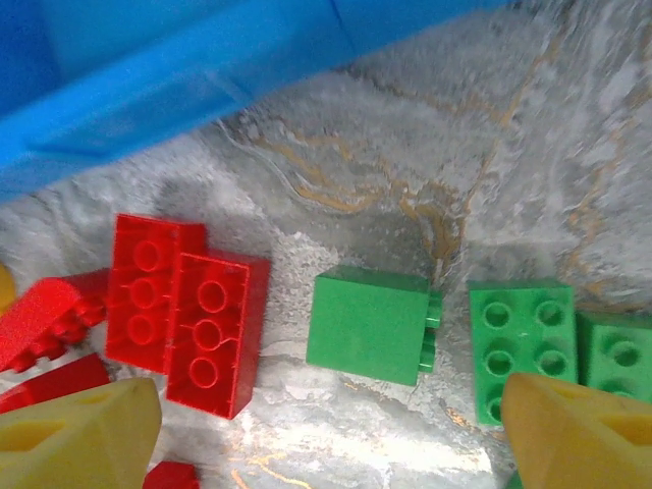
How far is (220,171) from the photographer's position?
0.578ft

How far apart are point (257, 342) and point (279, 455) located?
5.5cm

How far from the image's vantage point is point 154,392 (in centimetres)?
9.3

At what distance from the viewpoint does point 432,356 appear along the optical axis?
13.3 cm

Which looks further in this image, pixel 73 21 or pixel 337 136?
pixel 73 21

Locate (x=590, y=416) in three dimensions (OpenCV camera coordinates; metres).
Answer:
(0.046, 0.030, 0.069)

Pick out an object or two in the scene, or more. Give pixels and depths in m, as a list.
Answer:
- green brick (369, 324): 0.132 m

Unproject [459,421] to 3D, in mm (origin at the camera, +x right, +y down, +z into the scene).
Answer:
(53, 70, 157)

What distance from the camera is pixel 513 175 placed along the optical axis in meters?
0.146

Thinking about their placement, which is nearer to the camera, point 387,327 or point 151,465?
point 387,327

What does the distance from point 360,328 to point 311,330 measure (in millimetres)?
17

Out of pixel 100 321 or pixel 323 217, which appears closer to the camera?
pixel 323 217

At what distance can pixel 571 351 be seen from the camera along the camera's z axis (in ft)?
0.419

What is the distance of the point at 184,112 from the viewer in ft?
0.473

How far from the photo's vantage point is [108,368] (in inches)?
7.89

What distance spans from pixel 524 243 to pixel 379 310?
2.44 inches

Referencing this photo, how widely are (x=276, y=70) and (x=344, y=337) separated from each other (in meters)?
0.091

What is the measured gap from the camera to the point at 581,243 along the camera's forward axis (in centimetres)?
14.2
